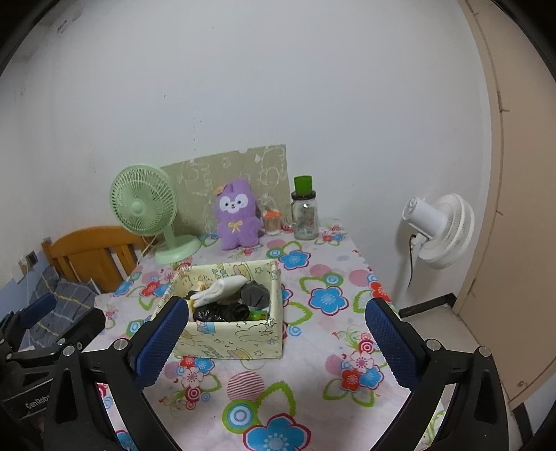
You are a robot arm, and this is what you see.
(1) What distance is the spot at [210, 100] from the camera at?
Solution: approx. 0.570 metres
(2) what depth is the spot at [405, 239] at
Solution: approx. 0.820 metres
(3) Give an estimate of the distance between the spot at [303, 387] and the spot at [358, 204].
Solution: approx. 0.658 metres
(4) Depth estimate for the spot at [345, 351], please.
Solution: approx. 0.295 metres
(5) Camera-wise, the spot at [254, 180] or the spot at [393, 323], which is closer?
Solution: the spot at [393, 323]
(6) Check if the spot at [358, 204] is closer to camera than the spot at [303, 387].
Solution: no
